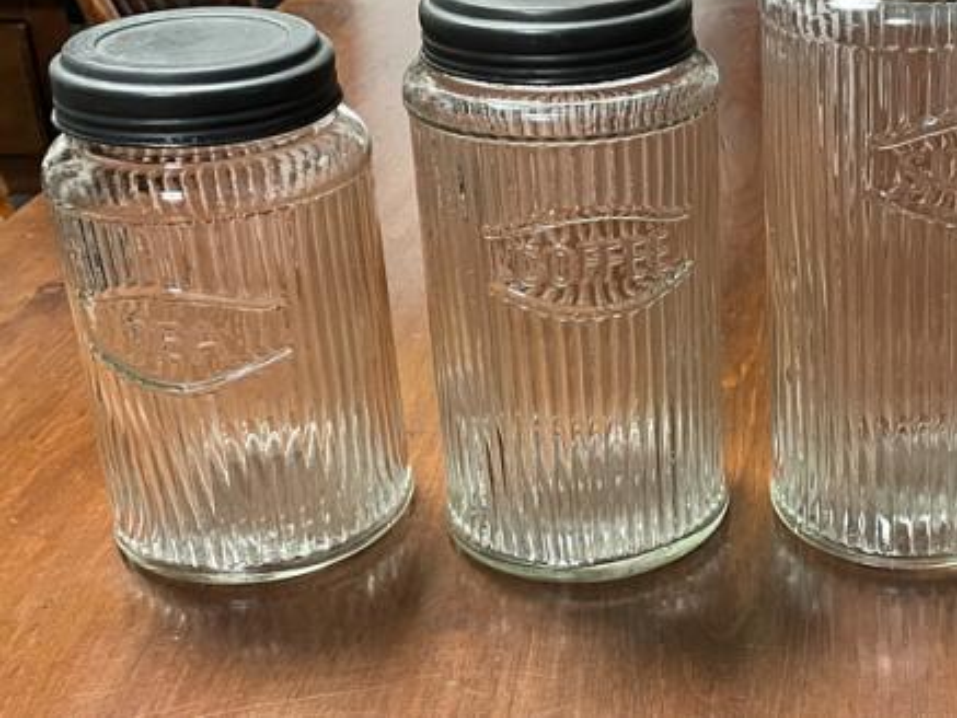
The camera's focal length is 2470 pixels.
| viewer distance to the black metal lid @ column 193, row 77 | 0.836 meters. |
